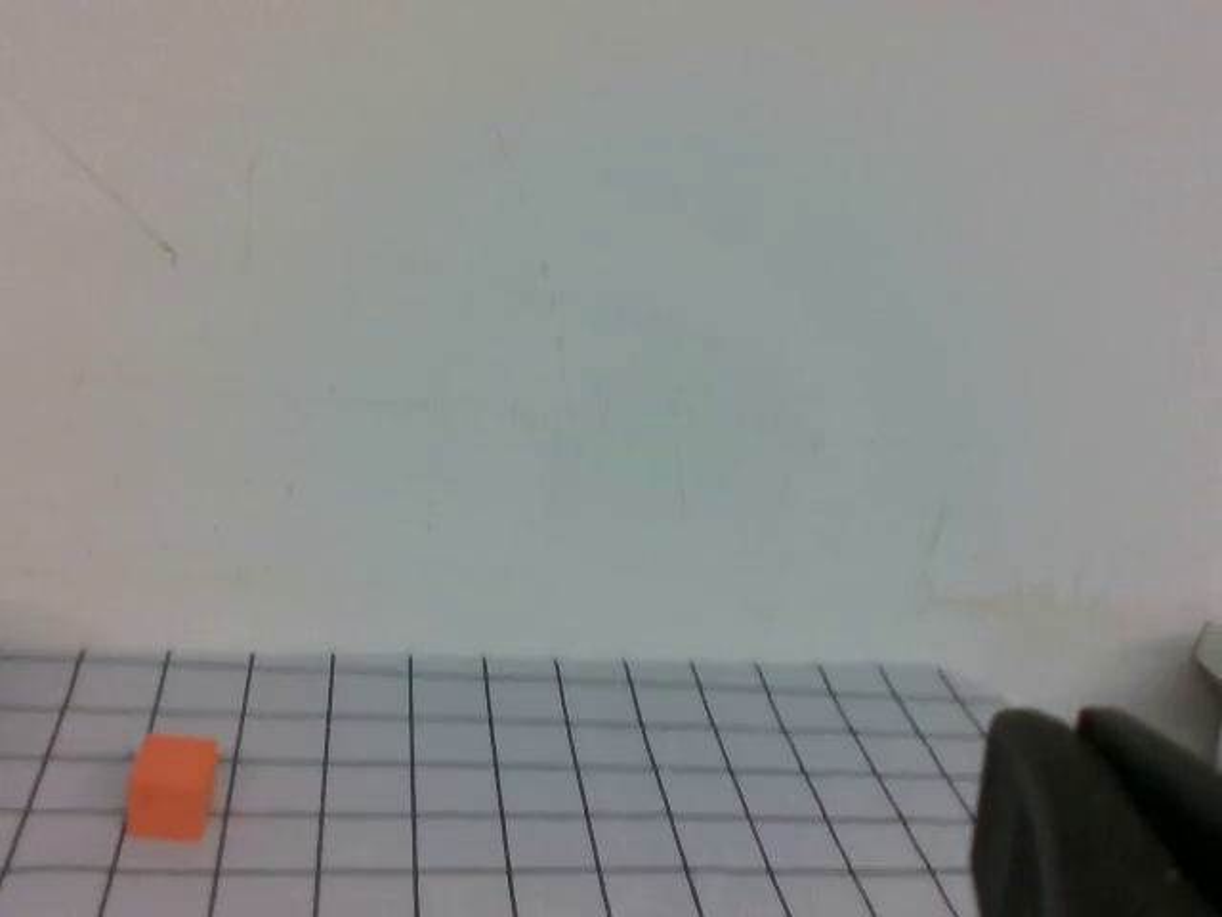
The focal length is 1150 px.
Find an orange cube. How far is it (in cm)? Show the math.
Pixel: (172, 778)
Opposite edges: (165, 836), (176, 736)
Apparent size = √((176 - 165)² + (836 - 736)²) = 101 px
Real size ≈ 4.8 cm
Distance from the camera = focal length × real size / apparent size = 1150 × 4.8 / 101 = 54.7 cm
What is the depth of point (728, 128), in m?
0.596
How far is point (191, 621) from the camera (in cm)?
68.1
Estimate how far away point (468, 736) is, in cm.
67.1
